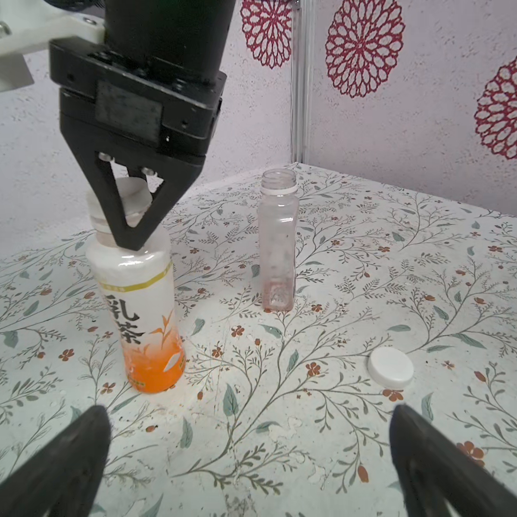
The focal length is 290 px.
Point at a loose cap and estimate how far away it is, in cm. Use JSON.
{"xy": [391, 366], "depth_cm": 28.0}
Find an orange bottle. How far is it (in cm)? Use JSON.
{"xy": [139, 308], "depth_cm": 23.4}
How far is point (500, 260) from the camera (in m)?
0.427
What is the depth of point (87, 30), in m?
0.139
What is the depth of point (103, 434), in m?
0.088
